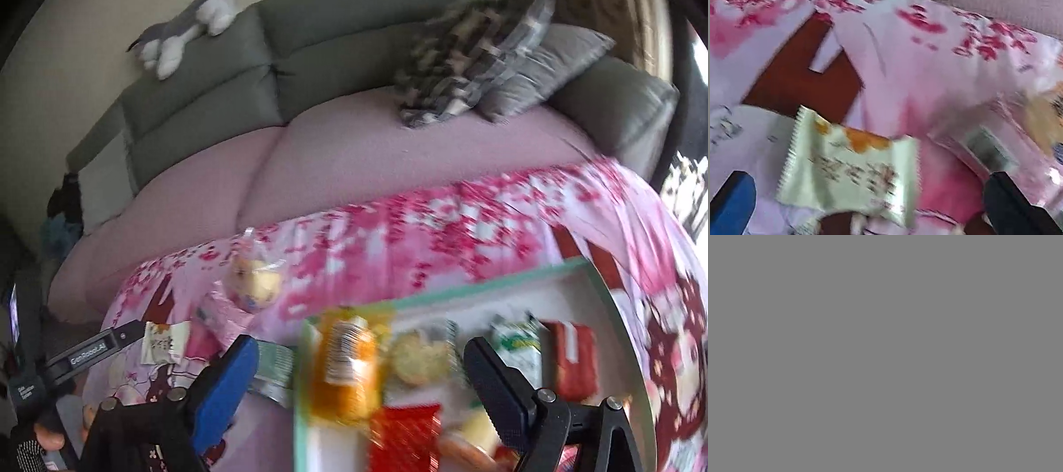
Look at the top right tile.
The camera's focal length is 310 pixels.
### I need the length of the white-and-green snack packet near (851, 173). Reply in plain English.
My estimate is 3.5 in.

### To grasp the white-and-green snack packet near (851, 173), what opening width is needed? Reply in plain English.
2.1 in

